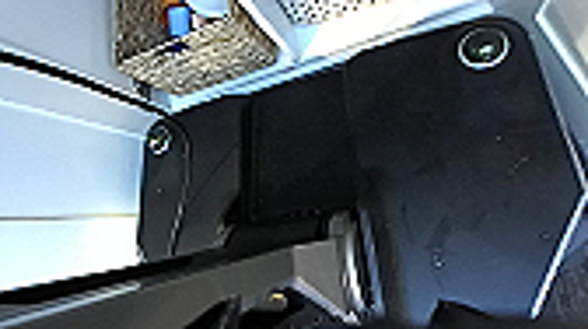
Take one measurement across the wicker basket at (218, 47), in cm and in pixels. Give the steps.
Real size ≈ 36.2 cm
Edge pixels: (117, 47), (274, 47)
Apparent size = 274 − 117 = 157 px
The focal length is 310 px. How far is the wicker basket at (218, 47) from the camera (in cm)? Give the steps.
Depth = focal length × real size ÷ apparent size = 310 × 36.2 ÷ 157 = 71.5 cm
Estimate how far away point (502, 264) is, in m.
0.330
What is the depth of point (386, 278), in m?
0.374
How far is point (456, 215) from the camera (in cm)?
36.0
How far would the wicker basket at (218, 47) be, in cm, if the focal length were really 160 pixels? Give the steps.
Depth = focal length × real size ÷ apparent size = 160 × 36.2 ÷ 157 = 36.9 cm
